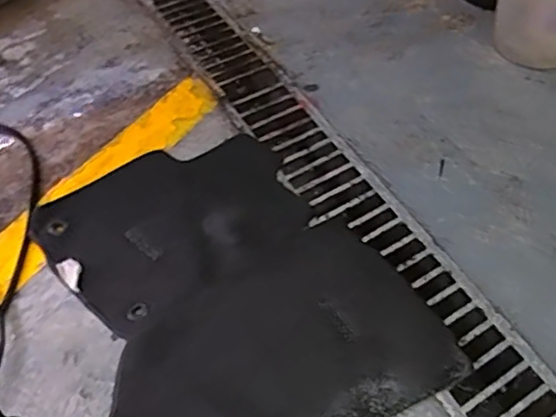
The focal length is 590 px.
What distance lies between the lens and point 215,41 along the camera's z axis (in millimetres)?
2064

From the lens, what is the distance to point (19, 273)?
135.3cm

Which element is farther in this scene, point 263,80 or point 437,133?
point 263,80

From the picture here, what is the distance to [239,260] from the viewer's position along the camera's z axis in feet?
4.29

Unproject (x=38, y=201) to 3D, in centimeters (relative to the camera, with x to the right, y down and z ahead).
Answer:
(-56.7, -2.1, 150.2)

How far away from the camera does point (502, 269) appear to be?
1225 millimetres

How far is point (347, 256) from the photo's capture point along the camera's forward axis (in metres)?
1.30

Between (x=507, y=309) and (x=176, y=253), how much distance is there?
2.357 ft

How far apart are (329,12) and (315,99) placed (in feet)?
1.65

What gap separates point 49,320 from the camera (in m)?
1.28

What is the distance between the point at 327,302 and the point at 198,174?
1.573 ft

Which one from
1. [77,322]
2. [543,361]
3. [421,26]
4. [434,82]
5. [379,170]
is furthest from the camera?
[421,26]

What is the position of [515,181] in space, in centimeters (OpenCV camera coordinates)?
(57.9, -6.5, 137.8)

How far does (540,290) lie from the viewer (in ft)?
3.88

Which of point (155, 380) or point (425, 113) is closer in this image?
point (155, 380)

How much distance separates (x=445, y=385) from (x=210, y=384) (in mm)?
434

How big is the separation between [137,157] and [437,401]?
95.7 cm

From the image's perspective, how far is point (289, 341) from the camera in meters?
1.18

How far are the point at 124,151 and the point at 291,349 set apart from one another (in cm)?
72.9

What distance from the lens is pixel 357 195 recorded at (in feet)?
4.64

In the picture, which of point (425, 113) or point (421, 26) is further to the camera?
point (421, 26)

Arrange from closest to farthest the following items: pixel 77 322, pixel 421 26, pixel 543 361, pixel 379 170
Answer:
pixel 543 361 < pixel 77 322 < pixel 379 170 < pixel 421 26

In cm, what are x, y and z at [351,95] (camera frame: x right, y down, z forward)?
(20.8, -31.8, 163.5)
